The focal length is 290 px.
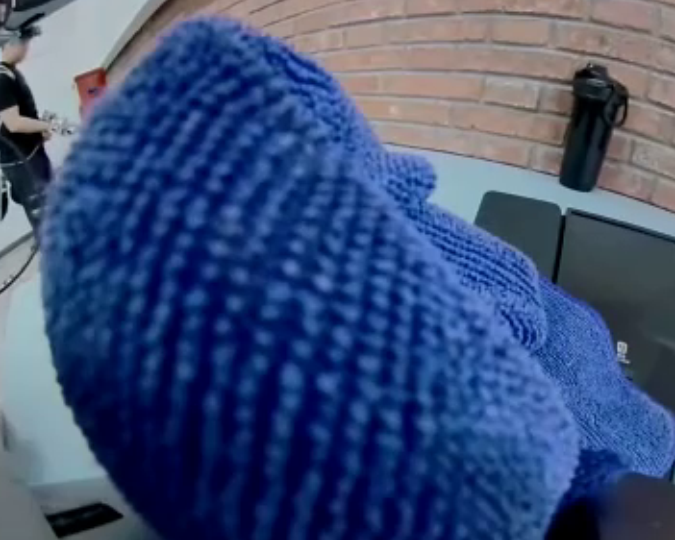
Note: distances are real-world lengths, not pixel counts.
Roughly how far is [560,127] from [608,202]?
173 mm

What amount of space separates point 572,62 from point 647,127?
0.180 meters

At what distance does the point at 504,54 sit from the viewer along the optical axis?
42.1 centimetres

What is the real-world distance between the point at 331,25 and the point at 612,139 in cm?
71.5

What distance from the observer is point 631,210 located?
1.089 ft

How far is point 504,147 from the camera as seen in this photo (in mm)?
513

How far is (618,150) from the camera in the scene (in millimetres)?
354

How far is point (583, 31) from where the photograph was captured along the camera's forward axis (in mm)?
301

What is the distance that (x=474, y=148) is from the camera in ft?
1.854

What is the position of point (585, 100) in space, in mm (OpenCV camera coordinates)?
(375, -279, 316)

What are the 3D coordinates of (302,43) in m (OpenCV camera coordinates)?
(-0.126, -0.647, 0.731)

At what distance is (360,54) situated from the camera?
2.096ft

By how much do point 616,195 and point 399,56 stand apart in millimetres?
557

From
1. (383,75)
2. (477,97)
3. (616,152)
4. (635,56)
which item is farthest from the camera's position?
(383,75)

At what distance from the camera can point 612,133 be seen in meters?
0.319

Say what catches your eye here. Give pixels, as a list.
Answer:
- telephone (618, 296)
- cloth (308, 369)

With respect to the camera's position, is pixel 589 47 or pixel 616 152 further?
pixel 616 152
